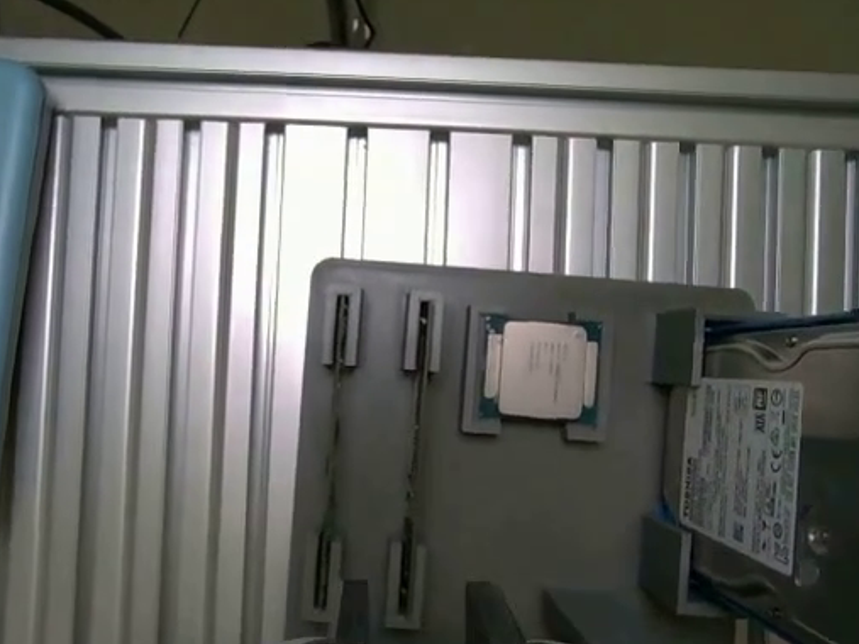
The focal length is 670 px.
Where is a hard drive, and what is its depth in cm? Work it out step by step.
Position in the image: (792, 478)
Edges: (786, 321), (786, 638)
Size in the image = 638 - 321 = 317 px
True size: about 10.4 cm
Depth = focal length * true size / size in the image = 670 * 10.4 / 317 = 22.0 cm
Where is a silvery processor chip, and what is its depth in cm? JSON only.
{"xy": [537, 368], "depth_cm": 29.4}
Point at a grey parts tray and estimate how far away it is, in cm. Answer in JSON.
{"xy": [537, 529], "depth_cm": 30.4}
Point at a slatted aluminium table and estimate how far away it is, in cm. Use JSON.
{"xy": [166, 361], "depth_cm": 31.9}
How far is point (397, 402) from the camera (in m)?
0.307
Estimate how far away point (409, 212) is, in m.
0.320
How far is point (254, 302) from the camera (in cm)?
32.0
